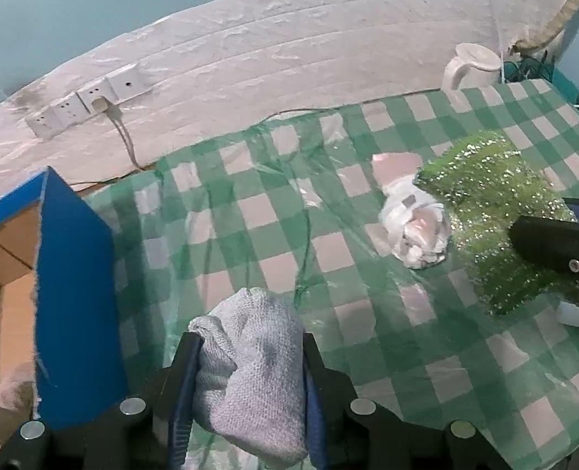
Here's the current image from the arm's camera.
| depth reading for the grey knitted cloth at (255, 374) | 8.0 centimeters. |
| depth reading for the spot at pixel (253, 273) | 28.5 centimeters. |
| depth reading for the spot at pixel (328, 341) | 25.3 centimeters. |
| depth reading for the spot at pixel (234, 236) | 30.5 centimeters. |
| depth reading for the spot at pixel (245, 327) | 9.9 centimeters. |
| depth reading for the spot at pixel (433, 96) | 36.5 centimeters. |
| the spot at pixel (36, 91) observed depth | 59.3 centimeters. |
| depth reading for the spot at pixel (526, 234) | 10.9 centimeters. |
